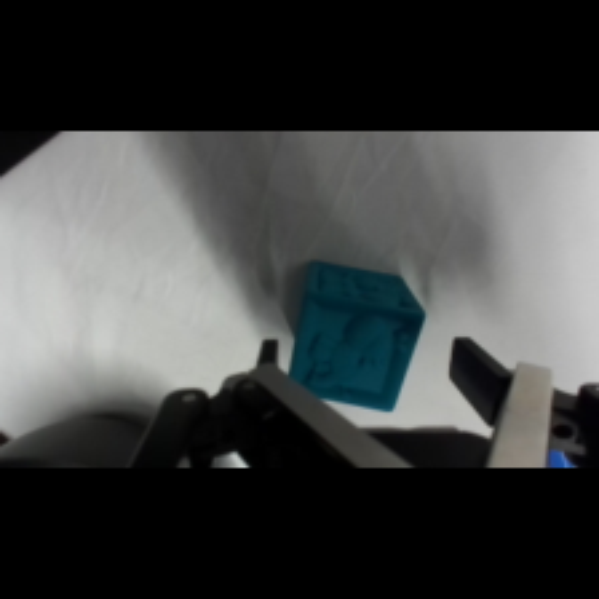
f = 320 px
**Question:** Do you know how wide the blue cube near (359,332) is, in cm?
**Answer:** About 5 cm

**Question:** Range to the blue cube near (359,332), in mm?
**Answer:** About 145 mm

